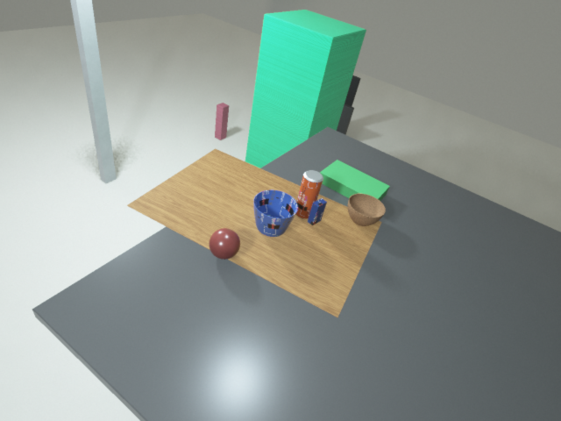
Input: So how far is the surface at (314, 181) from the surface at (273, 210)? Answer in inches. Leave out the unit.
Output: 6
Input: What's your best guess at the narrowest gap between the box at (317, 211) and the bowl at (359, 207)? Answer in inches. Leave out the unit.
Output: 3
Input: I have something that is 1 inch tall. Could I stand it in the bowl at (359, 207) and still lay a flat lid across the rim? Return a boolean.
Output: true
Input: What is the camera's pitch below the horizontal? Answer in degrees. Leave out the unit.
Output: 39
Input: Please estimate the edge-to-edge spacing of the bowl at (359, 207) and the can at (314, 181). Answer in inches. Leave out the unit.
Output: 4
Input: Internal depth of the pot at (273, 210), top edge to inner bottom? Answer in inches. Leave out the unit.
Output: 3
